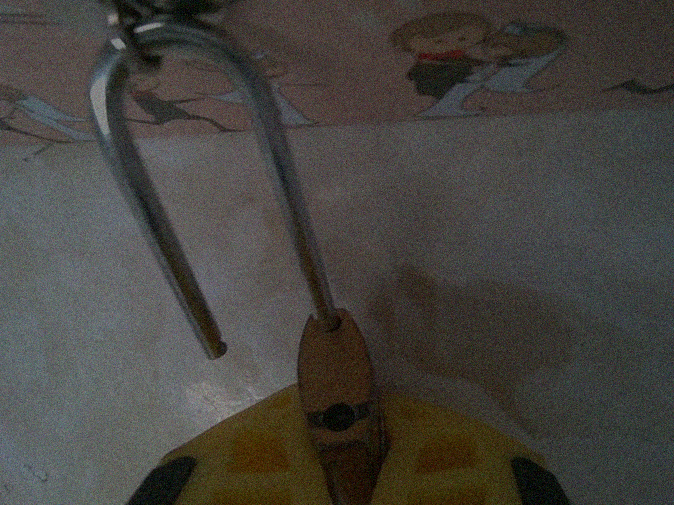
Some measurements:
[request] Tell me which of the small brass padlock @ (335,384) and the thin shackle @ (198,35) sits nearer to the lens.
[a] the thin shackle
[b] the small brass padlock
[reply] [a] the thin shackle
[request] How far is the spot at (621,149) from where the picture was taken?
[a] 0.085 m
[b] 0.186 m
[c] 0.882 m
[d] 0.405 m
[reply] [a] 0.085 m
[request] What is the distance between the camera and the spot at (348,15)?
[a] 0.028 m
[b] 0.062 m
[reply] [b] 0.062 m
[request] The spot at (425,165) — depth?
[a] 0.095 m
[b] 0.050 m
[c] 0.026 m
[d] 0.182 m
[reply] [a] 0.095 m
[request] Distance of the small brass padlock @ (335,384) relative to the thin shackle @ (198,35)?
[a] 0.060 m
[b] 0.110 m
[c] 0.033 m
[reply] [a] 0.060 m
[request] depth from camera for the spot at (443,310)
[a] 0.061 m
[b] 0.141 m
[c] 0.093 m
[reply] [c] 0.093 m
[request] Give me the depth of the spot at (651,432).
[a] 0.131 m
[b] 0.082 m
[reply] [b] 0.082 m
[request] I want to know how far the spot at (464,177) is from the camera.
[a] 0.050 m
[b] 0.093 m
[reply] [b] 0.093 m
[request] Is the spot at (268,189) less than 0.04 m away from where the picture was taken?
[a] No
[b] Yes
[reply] [a] No
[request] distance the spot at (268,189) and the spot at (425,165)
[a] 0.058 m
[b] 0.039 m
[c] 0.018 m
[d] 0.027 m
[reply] [b] 0.039 m
